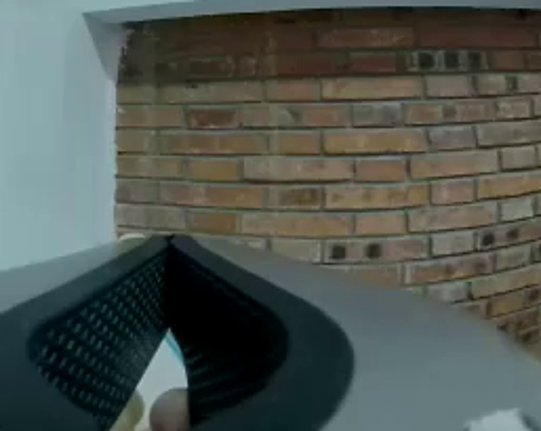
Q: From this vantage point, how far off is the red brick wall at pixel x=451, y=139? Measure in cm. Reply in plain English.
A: I'd say 69.6 centimetres.
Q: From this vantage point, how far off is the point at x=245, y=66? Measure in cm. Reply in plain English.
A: I'd say 63.5 centimetres.
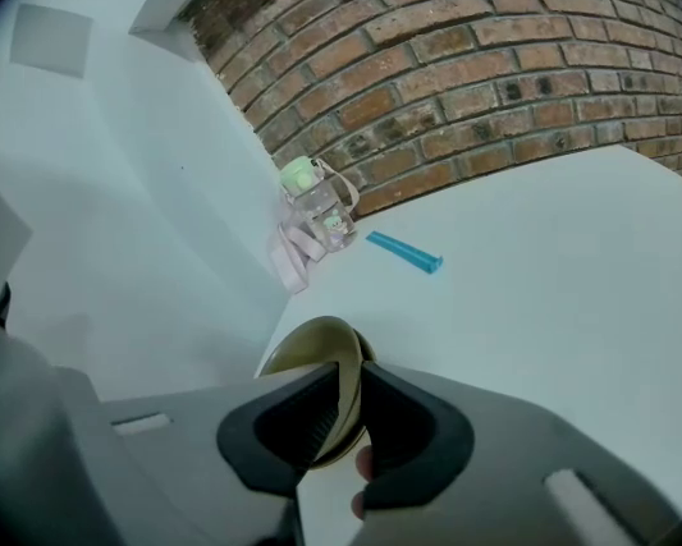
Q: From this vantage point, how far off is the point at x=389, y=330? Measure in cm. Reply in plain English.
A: I'd say 19.4 centimetres.
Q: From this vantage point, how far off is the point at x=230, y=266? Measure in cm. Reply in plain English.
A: I'd say 28.8 centimetres.
